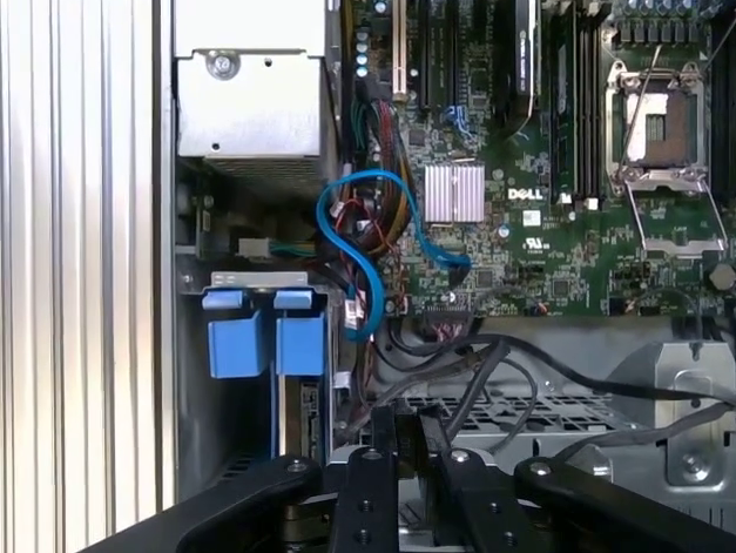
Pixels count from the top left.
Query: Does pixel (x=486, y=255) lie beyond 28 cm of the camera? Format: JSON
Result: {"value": true}
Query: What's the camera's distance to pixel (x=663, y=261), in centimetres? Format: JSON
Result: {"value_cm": 35.4}
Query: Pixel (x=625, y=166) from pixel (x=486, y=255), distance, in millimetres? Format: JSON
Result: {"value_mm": 124}
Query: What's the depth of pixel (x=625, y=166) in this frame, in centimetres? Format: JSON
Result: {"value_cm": 34.8}
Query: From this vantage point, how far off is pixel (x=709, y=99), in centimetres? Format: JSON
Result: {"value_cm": 35.2}
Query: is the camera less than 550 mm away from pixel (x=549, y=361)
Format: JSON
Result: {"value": true}
